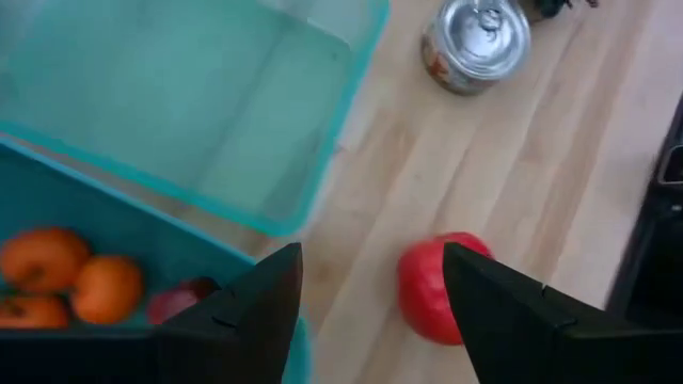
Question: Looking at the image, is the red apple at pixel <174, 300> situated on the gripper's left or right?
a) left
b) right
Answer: a

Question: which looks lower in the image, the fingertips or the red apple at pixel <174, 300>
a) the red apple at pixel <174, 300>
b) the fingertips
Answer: a

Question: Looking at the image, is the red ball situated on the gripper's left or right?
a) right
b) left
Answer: a

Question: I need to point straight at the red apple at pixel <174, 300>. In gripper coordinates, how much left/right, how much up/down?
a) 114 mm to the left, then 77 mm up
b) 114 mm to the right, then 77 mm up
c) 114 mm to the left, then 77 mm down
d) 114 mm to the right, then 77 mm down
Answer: c

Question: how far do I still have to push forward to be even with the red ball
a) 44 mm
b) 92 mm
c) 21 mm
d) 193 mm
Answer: b

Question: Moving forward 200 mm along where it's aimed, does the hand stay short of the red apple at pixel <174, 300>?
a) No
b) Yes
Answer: a

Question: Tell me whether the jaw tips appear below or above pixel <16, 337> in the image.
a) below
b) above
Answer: b

